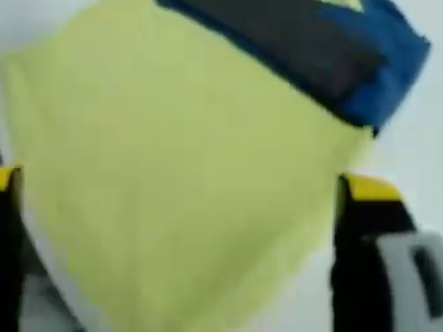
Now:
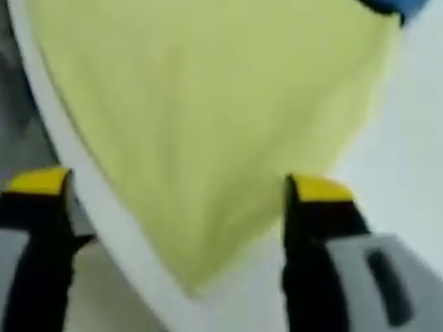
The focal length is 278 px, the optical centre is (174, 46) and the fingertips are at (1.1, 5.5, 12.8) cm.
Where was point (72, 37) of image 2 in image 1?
[49, 180]
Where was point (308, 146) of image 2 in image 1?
[255, 284]
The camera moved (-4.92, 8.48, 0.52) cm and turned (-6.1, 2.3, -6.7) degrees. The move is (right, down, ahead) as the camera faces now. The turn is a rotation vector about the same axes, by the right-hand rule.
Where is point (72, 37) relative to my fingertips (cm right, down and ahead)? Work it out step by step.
Same point in image 1: (49, 180)
Lens distortion: too large to triangulate
Depth ≈ 19.8 cm
Right of the camera ≈ -7.6 cm
Down from the camera ≈ -0.6 cm
Offset = (right, down, depth) - fingertips = (-7.6, -0.6, 19.8) - (1.1, 5.5, 12.8) = (-8.7, -6.1, 7.0) cm
Between the fingers? no
